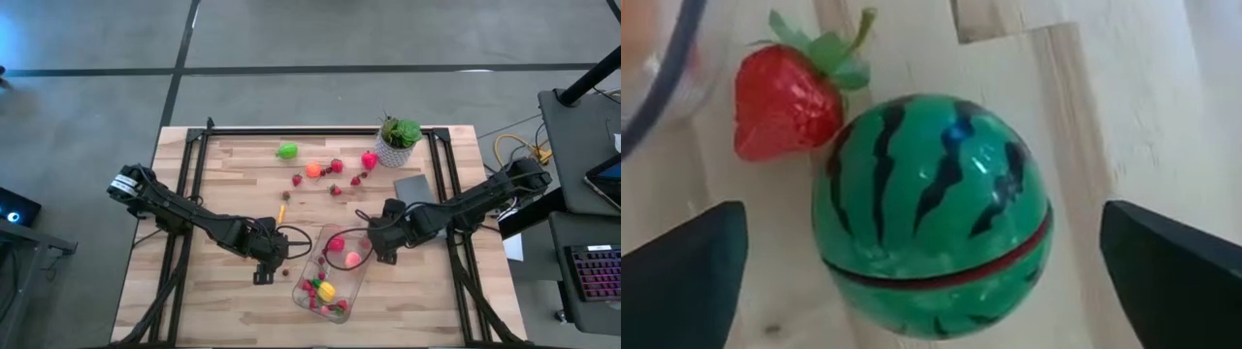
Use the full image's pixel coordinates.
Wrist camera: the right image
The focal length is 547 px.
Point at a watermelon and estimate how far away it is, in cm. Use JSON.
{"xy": [930, 213], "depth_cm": 12.0}
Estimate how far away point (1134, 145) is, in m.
0.193
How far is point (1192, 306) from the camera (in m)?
0.082
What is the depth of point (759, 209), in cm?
16.8
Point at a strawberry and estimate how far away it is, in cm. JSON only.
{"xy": [781, 99], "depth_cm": 14.2}
